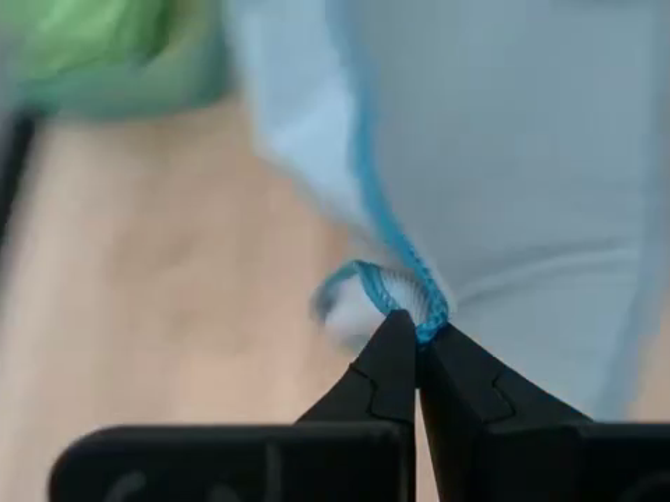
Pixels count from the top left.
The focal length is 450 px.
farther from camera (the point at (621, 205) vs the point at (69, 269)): point at (69, 269)
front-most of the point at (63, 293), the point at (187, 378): point at (187, 378)
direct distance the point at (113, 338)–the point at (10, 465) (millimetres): 125
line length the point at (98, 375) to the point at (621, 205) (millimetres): 401
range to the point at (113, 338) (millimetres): 372
